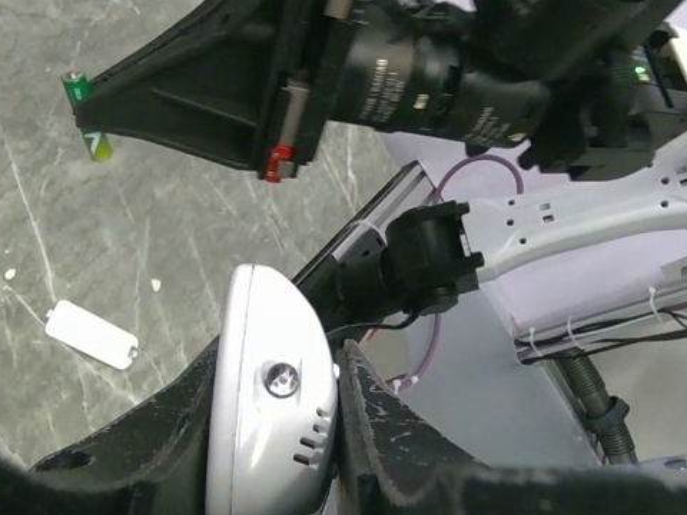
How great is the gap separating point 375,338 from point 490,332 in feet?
0.822

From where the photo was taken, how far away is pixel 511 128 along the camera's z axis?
0.291 metres

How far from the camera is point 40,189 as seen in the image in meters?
0.418

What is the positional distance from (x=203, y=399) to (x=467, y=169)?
757 millimetres

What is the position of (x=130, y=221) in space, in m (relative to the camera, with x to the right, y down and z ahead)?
(-0.162, -0.027, 0.464)

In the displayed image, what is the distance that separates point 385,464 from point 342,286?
0.516 meters

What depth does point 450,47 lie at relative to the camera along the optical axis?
0.872 ft

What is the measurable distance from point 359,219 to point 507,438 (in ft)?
1.073

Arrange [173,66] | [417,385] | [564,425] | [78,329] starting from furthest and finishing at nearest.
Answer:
1. [564,425]
2. [417,385]
3. [78,329]
4. [173,66]

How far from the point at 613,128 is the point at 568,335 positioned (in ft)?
1.929

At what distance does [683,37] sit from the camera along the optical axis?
0.339 meters

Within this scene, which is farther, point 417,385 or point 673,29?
point 417,385

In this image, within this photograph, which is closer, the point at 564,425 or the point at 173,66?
the point at 173,66

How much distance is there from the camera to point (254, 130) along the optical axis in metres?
0.273

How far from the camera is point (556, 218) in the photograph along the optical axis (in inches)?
19.81

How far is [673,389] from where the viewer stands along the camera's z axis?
100.6 cm

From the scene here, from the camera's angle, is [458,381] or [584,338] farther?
[584,338]

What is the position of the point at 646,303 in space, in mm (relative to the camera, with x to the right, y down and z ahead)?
(373, 58, 774)

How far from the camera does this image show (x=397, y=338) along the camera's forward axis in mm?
662

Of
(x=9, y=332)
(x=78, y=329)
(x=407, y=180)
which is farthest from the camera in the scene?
(x=407, y=180)

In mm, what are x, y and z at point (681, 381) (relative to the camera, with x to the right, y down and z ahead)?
(537, 197, 993)

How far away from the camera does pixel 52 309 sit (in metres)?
0.392

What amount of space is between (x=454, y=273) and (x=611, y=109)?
23.3 centimetres
